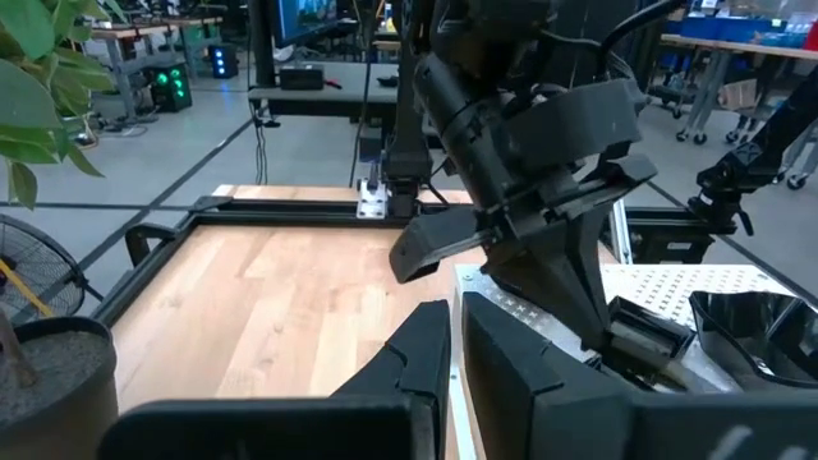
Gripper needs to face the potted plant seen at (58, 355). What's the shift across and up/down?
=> The offset is 31.6 centimetres left and 16.3 centimetres down.
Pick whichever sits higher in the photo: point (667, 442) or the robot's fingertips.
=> The robot's fingertips are higher in the photo.
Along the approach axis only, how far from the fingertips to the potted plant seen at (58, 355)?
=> Close to 19.8 centimetres.
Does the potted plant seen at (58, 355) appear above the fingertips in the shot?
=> No.
